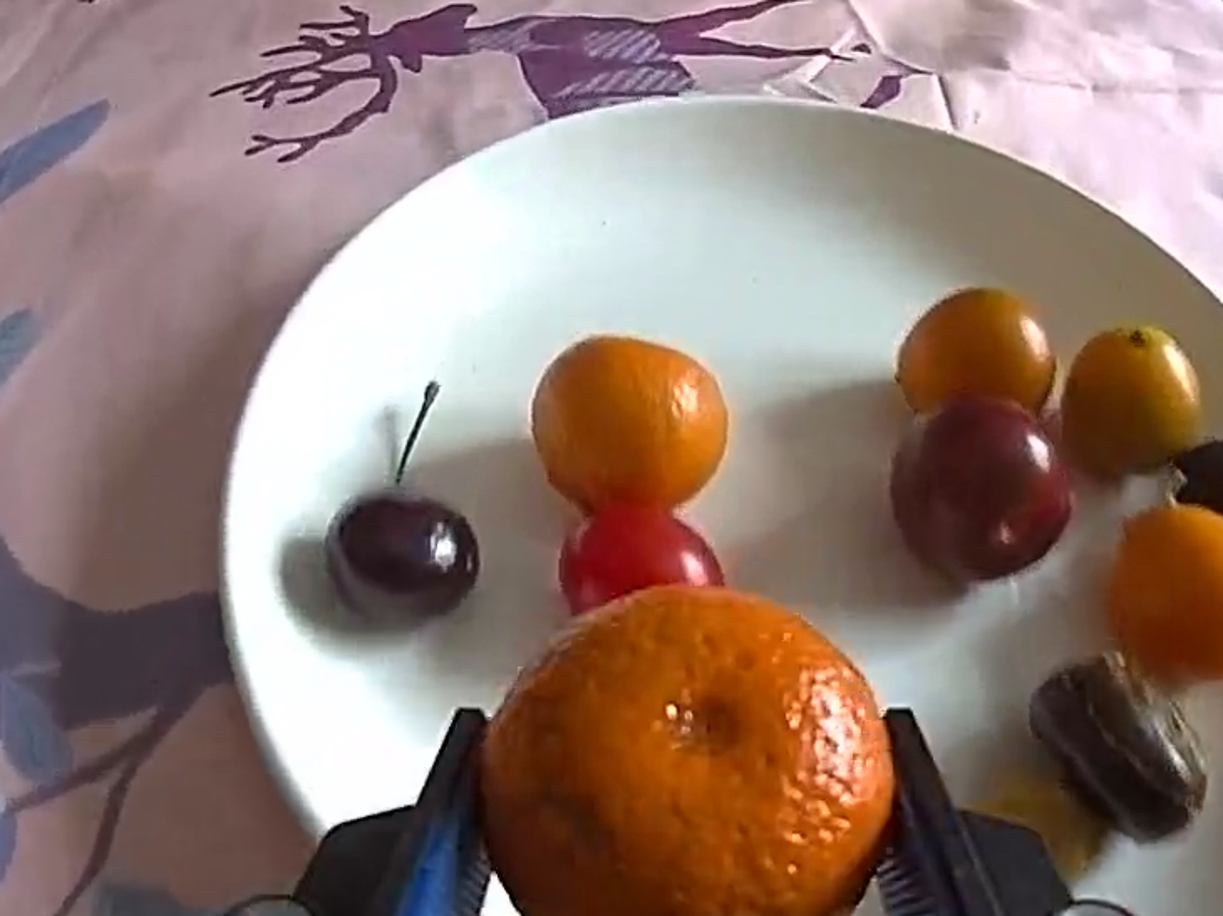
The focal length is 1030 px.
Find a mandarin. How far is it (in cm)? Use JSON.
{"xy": [692, 756], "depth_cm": 9.6}
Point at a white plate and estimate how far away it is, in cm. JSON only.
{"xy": [758, 235], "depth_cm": 27.8}
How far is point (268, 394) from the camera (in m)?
0.202
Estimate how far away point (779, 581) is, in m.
0.221
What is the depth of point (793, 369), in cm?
25.8
